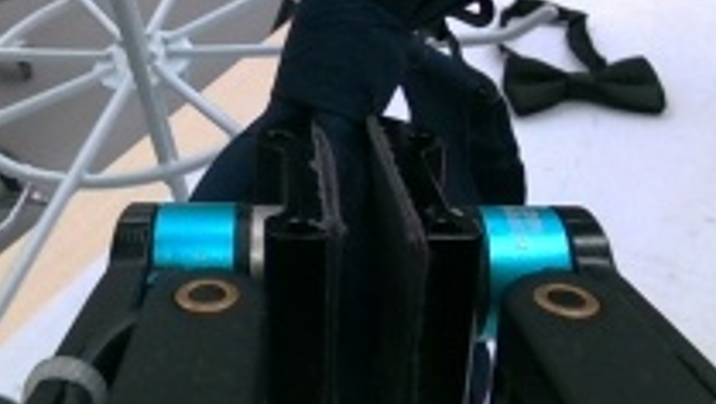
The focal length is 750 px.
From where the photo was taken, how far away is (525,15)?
0.577 meters

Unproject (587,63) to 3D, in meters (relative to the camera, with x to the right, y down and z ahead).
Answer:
(0.155, -0.096, 0.523)

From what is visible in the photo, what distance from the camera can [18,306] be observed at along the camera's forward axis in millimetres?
395

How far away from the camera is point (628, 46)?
55.3 centimetres

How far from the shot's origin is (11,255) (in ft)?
1.468

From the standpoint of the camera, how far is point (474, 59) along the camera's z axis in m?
0.549

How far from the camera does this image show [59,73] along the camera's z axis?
1.730 m

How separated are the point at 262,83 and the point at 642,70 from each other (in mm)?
262

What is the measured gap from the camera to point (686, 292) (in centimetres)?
39.2

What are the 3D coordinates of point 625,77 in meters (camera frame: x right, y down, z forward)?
(0.171, -0.082, 0.499)

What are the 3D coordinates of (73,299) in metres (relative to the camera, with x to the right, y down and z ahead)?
(-0.155, 0.053, 0.395)

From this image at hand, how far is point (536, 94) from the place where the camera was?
1.623 ft

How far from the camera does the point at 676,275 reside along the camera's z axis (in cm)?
39.9
